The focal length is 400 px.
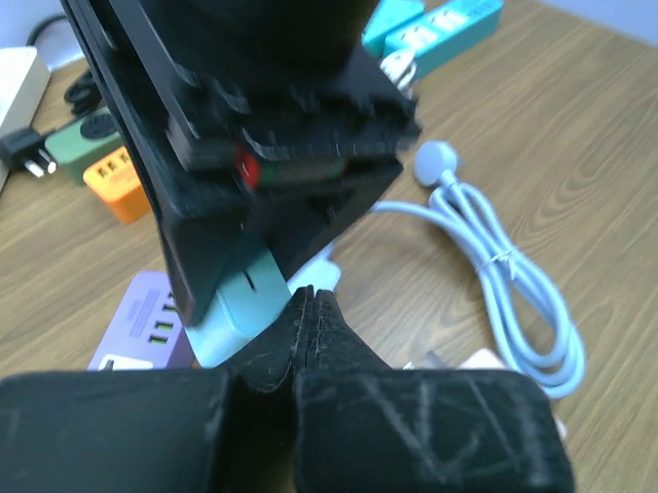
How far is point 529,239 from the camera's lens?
32.3 centimetres

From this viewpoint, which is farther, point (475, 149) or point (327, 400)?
point (475, 149)

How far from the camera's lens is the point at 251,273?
0.145m

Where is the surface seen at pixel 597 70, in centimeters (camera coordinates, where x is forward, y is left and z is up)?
(44.1, -29.5, 20.2)

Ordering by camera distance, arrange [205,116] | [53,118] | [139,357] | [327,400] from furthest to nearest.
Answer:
[53,118] → [139,357] → [205,116] → [327,400]

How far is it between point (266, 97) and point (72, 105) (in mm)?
412

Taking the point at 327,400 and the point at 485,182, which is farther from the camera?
the point at 485,182

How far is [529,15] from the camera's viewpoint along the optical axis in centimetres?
50.6

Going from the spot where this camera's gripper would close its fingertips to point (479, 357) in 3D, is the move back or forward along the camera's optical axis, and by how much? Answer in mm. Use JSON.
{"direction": "forward", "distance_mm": 67}

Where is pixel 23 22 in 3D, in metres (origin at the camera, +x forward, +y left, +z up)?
(0.442, 0.341, 0.255)

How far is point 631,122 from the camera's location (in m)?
0.394

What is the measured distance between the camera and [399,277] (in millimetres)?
307

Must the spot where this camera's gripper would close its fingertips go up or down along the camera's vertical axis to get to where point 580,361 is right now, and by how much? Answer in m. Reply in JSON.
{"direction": "down", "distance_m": 0.048}

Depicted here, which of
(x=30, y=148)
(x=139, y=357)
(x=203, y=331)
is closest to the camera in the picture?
(x=203, y=331)

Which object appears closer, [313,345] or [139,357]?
[313,345]

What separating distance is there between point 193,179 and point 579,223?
0.334 meters

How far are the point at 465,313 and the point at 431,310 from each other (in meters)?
0.024

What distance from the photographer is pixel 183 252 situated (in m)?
0.103

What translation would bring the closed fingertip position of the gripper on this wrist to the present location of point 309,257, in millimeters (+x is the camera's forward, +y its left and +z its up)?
(4, 2, 14)

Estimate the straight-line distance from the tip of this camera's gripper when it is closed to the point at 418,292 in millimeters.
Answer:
167

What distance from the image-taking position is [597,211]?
1.103 feet

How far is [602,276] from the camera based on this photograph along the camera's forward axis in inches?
11.92

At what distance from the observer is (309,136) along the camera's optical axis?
0.100 metres

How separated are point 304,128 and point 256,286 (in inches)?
2.52

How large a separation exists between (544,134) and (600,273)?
0.157m

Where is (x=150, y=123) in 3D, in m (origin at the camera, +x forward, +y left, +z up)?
(0.100, 0.045, 0.032)

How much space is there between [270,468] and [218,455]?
0.091 ft
